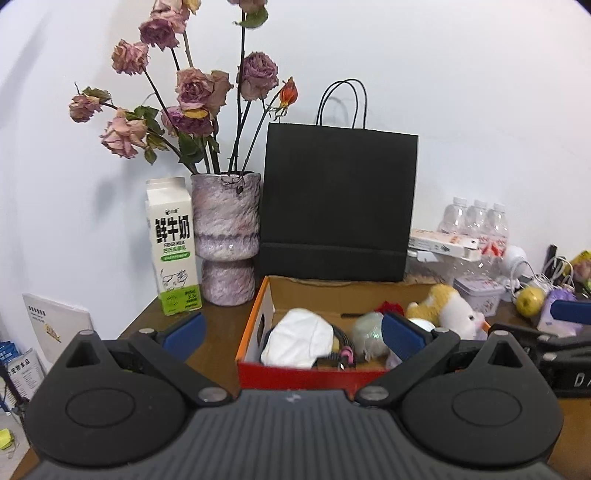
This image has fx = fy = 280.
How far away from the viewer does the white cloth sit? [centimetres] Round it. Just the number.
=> 32
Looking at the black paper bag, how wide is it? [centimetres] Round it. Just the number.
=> 25
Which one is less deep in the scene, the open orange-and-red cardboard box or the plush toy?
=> open orange-and-red cardboard box
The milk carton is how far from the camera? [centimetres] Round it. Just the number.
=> 42
